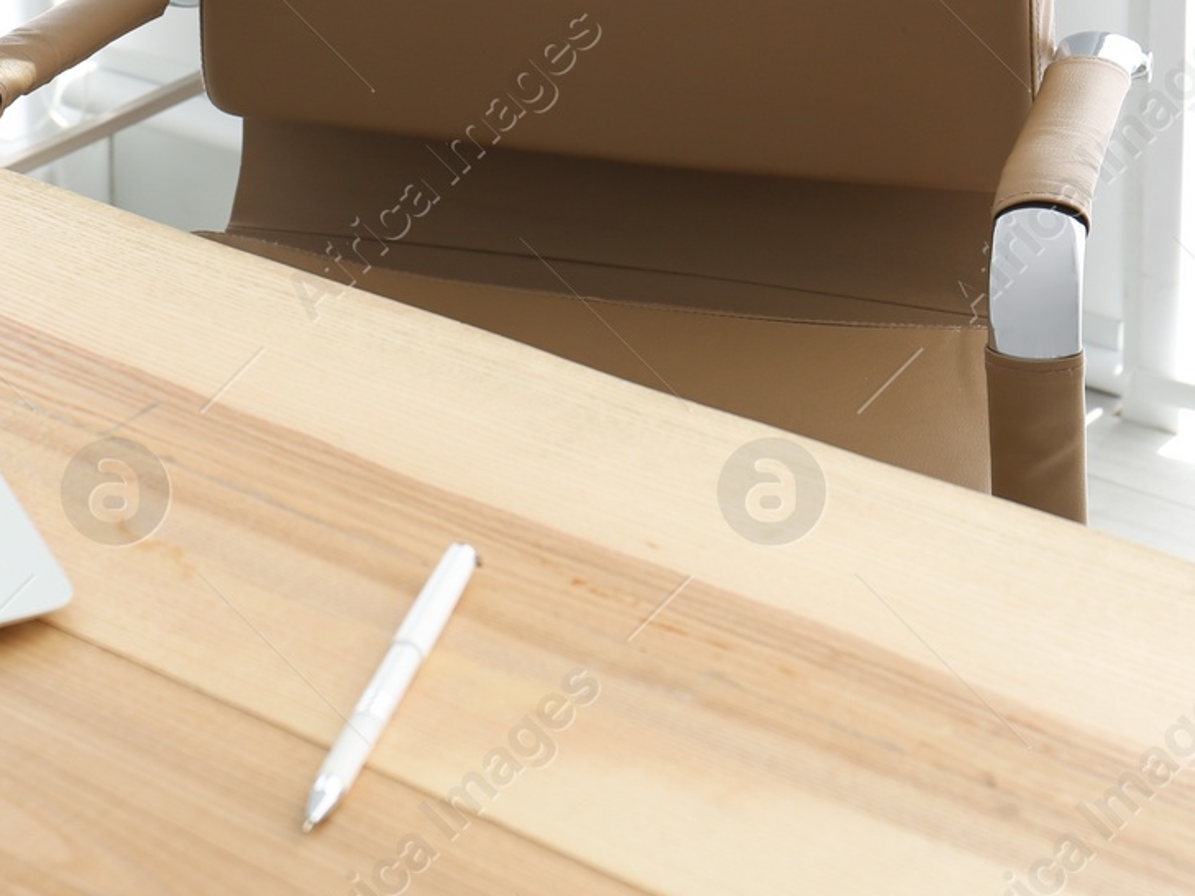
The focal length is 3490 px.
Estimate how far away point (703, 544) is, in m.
1.51
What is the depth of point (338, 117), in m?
2.18
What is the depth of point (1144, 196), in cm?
285.7
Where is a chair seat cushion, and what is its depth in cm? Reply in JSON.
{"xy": [721, 353], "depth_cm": 210.9}
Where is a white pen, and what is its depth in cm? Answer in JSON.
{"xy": [391, 680], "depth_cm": 143.6}
